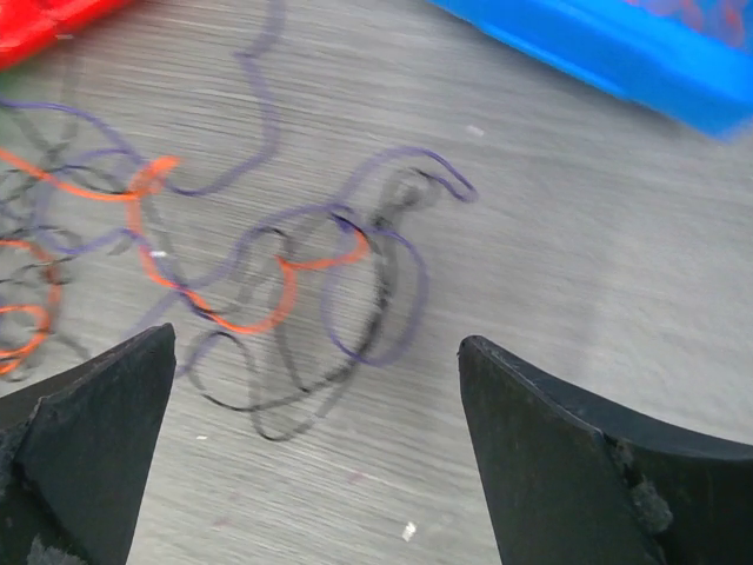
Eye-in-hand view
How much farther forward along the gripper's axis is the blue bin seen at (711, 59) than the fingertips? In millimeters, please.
96 mm
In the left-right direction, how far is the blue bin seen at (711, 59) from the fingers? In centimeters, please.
right by 14.2 cm
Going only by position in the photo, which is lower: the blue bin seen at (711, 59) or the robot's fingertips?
the robot's fingertips
